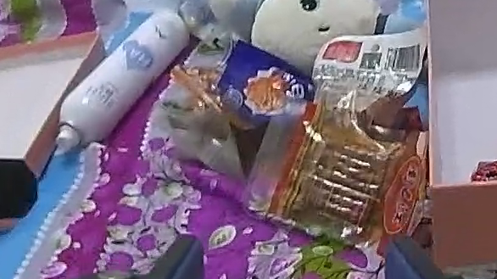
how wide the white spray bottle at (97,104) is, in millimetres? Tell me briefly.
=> 57 mm, roughly.
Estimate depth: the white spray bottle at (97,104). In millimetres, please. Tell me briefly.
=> Approximately 619 mm.
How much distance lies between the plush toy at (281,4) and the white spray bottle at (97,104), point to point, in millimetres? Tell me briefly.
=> I'd say 212 mm.
